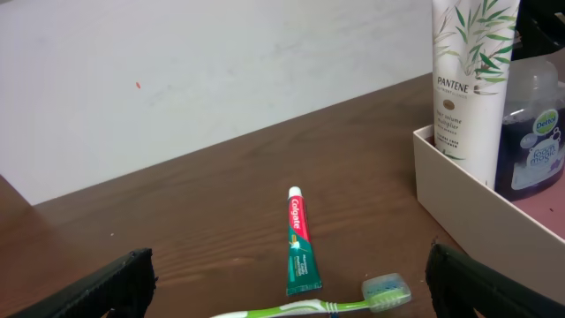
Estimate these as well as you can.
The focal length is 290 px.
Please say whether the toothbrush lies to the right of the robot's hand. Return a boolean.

true

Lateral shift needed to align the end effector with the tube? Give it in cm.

right by 13.5 cm

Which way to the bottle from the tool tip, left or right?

right

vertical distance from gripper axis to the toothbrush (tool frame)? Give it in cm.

down by 15.0 cm

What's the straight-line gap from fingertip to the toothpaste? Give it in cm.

21.9 cm

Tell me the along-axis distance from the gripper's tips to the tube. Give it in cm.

14.2 cm

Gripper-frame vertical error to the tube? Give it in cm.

up by 3.2 cm

